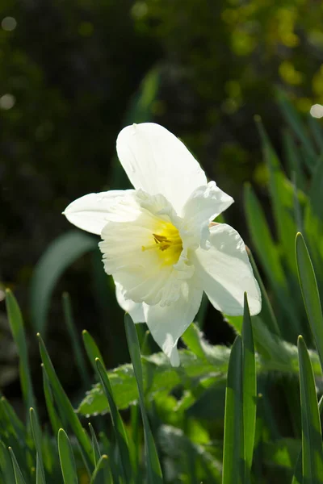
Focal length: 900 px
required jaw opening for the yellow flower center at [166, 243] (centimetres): 1.7
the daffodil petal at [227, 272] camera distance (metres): 0.354
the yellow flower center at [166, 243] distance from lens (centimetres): 38.1
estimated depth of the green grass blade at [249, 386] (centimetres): 34.6
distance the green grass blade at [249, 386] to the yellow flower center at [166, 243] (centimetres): 7.3
